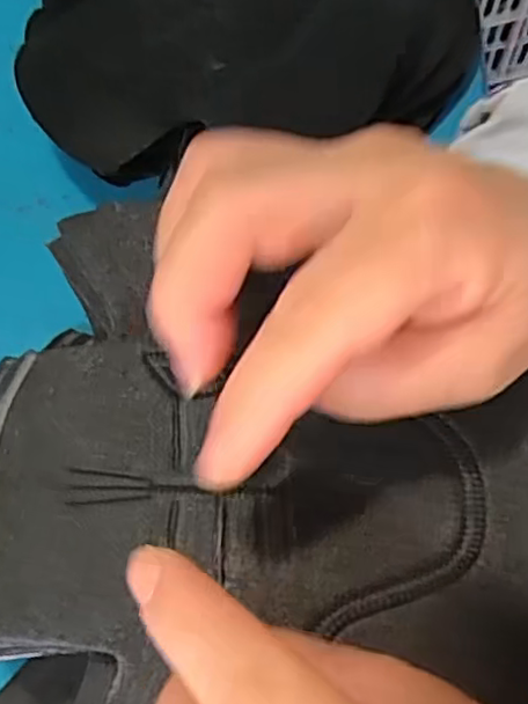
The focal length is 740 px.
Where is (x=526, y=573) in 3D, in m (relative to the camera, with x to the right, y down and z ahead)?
(0.072, 0.061, 0.206)

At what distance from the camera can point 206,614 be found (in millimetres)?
148

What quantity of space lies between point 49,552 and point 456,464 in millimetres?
122

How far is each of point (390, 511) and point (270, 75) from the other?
0.745 ft

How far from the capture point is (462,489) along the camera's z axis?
218mm

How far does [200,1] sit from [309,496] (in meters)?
0.25

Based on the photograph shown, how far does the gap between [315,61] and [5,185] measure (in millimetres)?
160

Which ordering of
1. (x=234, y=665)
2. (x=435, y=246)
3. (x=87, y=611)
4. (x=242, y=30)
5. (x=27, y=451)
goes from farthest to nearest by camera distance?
(x=242, y=30) > (x=27, y=451) > (x=87, y=611) > (x=435, y=246) > (x=234, y=665)

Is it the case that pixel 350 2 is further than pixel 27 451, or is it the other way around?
pixel 350 2

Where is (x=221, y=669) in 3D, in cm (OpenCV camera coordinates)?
(-0.8, 6.1, 14.0)

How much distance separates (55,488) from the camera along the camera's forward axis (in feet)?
0.72

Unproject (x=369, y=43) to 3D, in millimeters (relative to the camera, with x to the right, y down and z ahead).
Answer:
(51, -149, 364)

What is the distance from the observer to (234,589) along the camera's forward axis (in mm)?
203

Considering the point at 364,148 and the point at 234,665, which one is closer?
the point at 234,665

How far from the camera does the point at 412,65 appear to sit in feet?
1.19

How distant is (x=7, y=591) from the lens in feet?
0.67

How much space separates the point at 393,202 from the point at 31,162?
24.3cm

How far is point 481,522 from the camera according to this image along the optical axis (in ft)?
0.70

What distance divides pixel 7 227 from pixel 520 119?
22.7cm

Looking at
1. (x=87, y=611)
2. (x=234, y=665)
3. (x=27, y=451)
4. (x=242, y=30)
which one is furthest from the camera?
(x=242, y=30)

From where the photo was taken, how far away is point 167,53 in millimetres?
346

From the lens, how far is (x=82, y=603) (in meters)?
0.20
